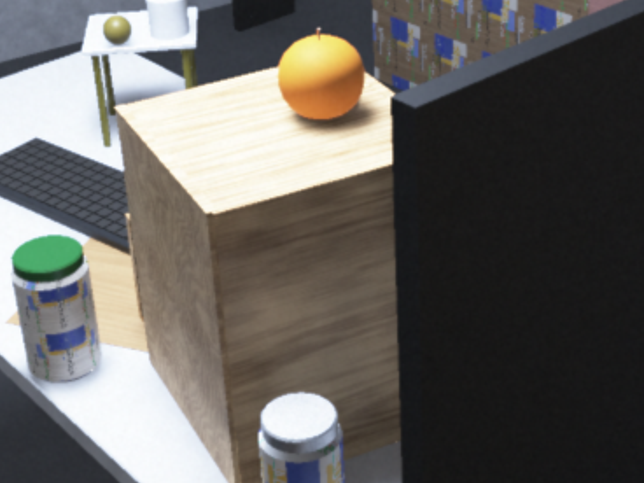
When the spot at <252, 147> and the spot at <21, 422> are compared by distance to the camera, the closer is the spot at <252, 147>.
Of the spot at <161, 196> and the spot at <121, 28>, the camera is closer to the spot at <161, 196>.
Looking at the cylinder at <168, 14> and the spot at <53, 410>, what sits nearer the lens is the spot at <53, 410>.
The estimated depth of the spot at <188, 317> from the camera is 1.24 meters.
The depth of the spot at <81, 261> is 1.36 meters.
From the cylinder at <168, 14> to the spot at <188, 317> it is 0.66 meters.
